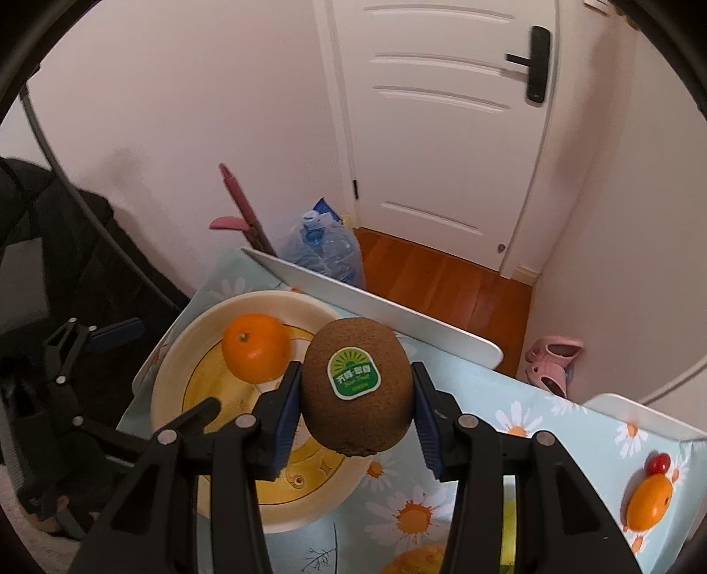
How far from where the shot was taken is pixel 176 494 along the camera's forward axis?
0.140 ft

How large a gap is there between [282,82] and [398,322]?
2.926 ft

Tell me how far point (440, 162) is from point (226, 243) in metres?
0.82

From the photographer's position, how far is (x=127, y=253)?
399 millimetres

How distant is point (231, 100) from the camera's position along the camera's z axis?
0.54 m

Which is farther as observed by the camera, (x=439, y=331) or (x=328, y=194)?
(x=328, y=194)

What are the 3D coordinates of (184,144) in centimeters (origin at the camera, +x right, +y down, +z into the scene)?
(-42.7, -39.5, 50.0)

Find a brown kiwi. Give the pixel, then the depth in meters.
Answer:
(357, 384), 0.093 meters

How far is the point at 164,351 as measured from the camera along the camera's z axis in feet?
0.68

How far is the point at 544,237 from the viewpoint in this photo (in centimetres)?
88.8

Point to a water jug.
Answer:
(323,247)

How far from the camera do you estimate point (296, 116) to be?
783 mm

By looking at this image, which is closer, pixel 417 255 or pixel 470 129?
pixel 470 129

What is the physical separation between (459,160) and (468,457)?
1042 mm

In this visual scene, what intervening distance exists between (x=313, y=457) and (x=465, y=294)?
109.8cm

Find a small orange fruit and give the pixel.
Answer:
(650, 504)

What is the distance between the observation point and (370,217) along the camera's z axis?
4.412 feet

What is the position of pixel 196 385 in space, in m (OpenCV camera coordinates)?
(-0.150, 0.080, 0.217)

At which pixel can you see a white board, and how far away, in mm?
(376, 305), 220 mm

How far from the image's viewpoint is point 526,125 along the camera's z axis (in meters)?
0.61

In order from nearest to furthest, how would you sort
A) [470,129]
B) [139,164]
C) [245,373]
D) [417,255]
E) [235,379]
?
[245,373]
[235,379]
[139,164]
[470,129]
[417,255]
